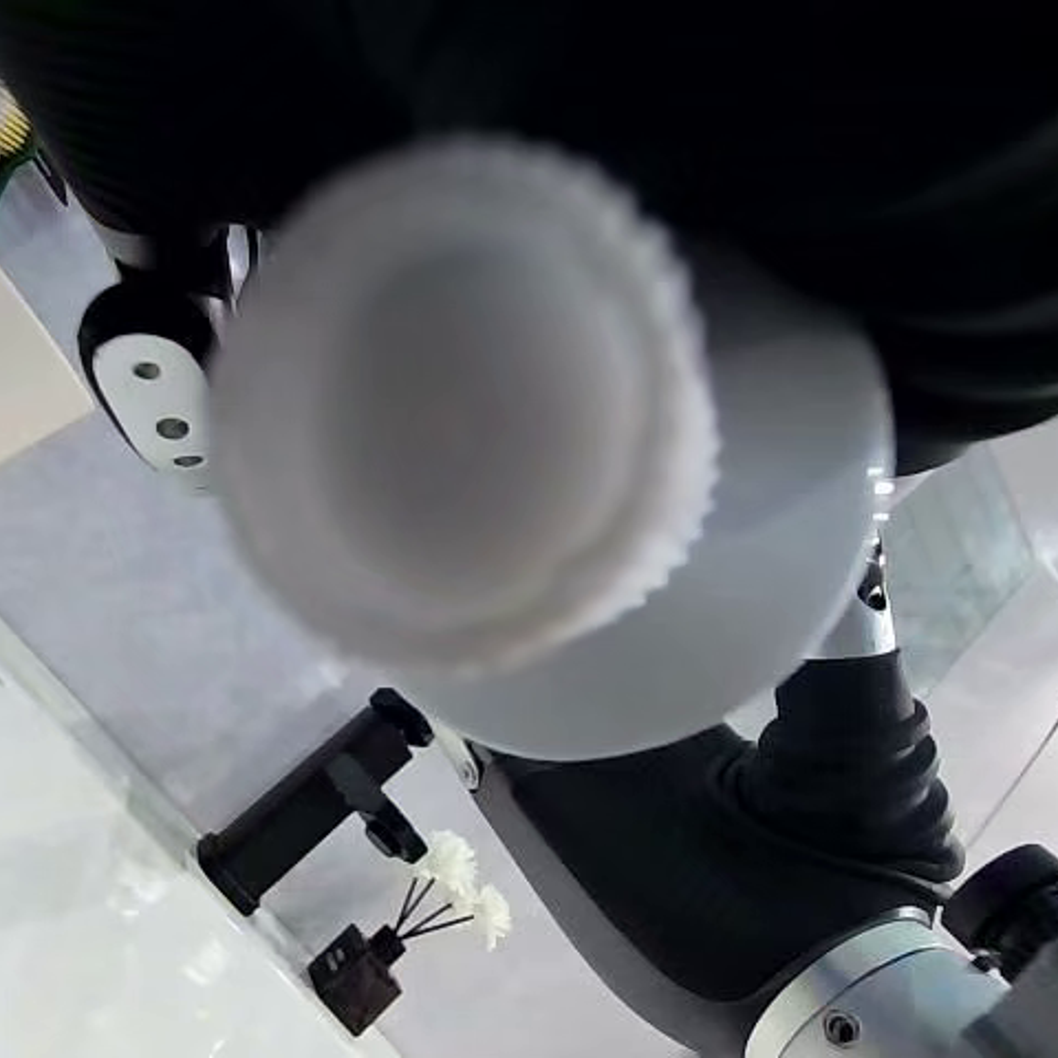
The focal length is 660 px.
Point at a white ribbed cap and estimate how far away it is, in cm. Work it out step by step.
Pixel: (463, 430)
Edge pixels: (421, 149), (496, 668)
Size in the image = sqrt((496 - 421)^2 + (668 - 149)^2) = 524 px
Real size ≈ 4.4 cm
Depth = focal length * real size / size in the image = 660 * 4.4 / 524 = 5.5 cm
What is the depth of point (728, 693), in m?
0.07
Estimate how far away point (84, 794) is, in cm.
32.8
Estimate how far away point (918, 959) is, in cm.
9.5
